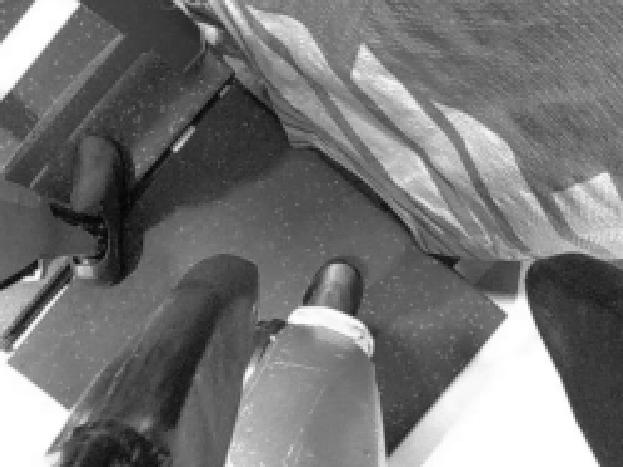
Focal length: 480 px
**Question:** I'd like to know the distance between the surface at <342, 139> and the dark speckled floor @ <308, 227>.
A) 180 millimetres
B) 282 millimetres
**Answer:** B)

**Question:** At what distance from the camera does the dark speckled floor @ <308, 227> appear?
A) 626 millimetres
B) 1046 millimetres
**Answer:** A)

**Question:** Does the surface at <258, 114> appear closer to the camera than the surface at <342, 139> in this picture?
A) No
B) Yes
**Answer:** A)

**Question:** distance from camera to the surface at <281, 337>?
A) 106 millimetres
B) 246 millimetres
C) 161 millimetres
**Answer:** B)

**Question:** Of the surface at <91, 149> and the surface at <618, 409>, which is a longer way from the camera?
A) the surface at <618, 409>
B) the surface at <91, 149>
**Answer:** B)

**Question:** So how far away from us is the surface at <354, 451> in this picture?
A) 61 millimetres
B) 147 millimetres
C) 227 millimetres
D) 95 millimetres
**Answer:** B)

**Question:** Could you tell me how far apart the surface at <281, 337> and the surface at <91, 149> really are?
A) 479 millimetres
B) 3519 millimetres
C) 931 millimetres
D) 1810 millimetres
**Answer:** A)

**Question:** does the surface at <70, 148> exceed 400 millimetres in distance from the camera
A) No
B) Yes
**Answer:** B)

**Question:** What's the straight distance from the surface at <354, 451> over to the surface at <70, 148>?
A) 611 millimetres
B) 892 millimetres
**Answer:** A)

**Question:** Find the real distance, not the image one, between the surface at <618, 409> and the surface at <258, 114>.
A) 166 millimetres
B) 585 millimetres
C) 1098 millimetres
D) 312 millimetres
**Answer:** B)

